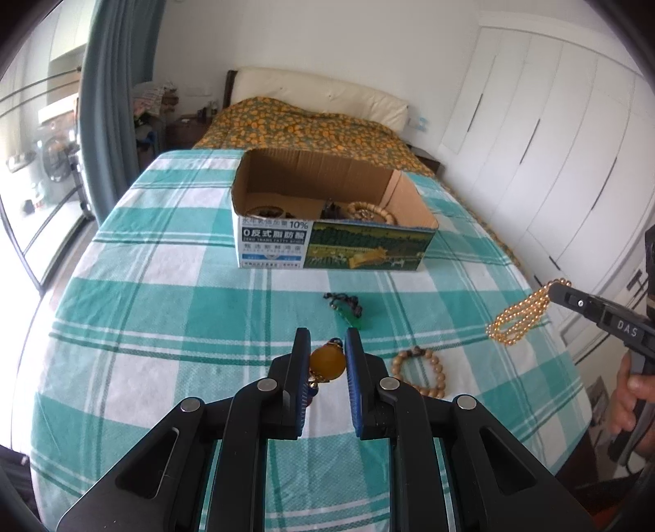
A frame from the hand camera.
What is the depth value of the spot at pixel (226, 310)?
About 0.266 m.
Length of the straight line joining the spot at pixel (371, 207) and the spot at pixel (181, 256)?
About 0.350 m.
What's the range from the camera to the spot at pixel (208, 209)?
About 0.388 m.
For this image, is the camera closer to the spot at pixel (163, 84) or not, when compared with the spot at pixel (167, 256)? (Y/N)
N.
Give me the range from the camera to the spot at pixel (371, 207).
About 0.478 m.
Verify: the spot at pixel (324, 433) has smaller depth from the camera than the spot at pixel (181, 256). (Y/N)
Y.
